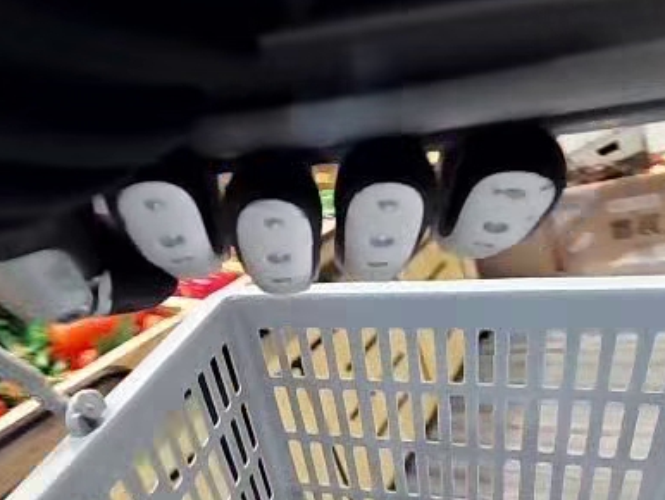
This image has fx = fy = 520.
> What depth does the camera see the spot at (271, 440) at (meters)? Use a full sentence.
The camera sees the spot at (271, 440) at a depth of 0.324 m.
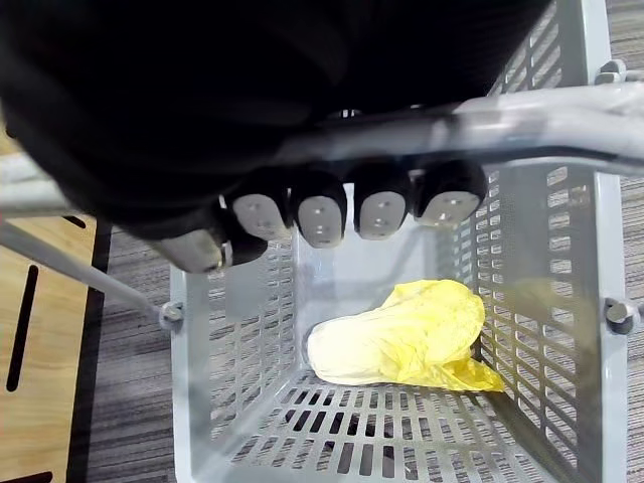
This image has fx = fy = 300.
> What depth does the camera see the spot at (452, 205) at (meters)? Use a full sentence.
The camera sees the spot at (452, 205) at a depth of 0.081 m.
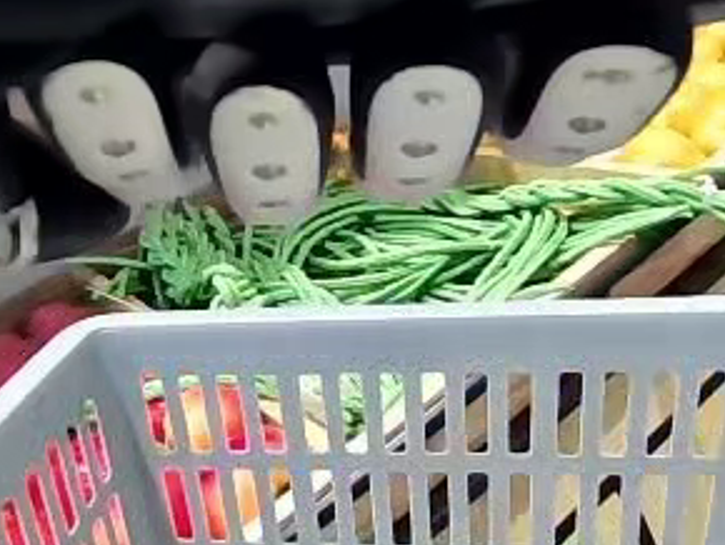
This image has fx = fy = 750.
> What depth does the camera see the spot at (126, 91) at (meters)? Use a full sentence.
The camera sees the spot at (126, 91) at a depth of 0.078 m.
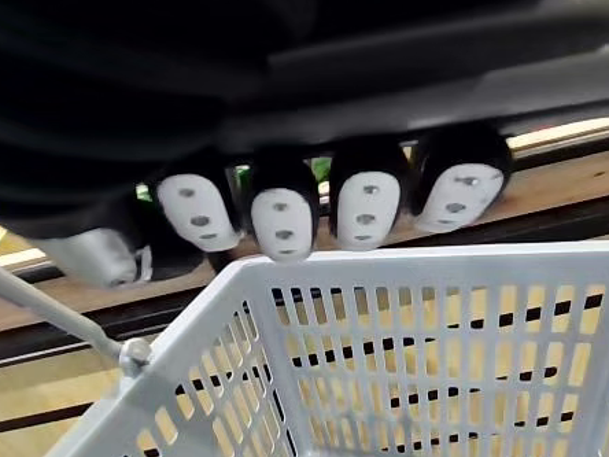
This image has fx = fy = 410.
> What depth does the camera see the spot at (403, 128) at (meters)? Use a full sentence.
The camera sees the spot at (403, 128) at a depth of 0.073 m.
